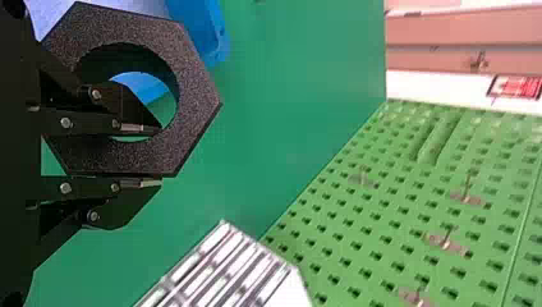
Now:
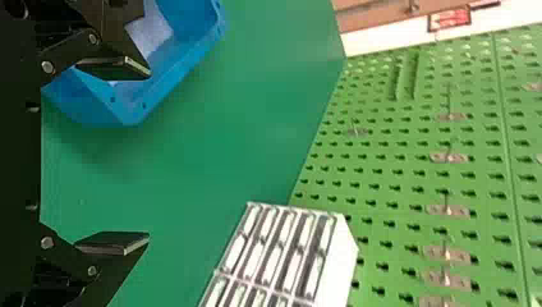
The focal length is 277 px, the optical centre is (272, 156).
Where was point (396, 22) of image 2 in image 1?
[458, 73]
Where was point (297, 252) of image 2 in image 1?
[237, 291]
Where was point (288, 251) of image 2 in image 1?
[232, 285]
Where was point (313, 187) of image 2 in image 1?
[298, 223]
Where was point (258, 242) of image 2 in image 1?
[209, 265]
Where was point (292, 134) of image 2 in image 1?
[294, 164]
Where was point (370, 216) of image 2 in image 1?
[338, 276]
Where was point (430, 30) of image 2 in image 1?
[489, 92]
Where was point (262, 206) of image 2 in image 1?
[231, 229]
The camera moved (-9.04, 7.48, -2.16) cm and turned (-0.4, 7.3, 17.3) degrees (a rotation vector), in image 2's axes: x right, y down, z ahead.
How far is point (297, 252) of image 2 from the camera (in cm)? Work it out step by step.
In image 1: (237, 291)
Lens distortion: small
Corrected for the turn = (237, 291) rotated by (0.4, -7.3, -17.3) degrees = (244, 300)
Parallax in x = 244 - 297 = -53 px
Pixels from centre = 244 - 272 = -28 px
Depth = (focal length · move right - pixels from centre · move ahead) / parallax = (277 · (-9.04) - (-28) · (-2.16)) / (-53) = (-2504.08 - 60.48) / (-53) = -2564.56 / (-53) = 48.4 cm
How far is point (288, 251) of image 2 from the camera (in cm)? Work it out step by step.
In image 1: (232, 285)
Lens distortion: small
Corrected for the turn = (232, 285) rotated by (0.4, -7.3, -17.3) degrees = (237, 296)
Parallax in x = 237 - 288 = -51 px
Pixels from centre = 237 - 272 = -35 px
Depth = (focal length · move right - pixels from centre · move ahead) / parallax = (277 · (-9.04) - (-35) · (-2.16)) / (-51) = (-2504.08 - 75.6) / (-51) = -2579.68 / (-51) = 50.6 cm
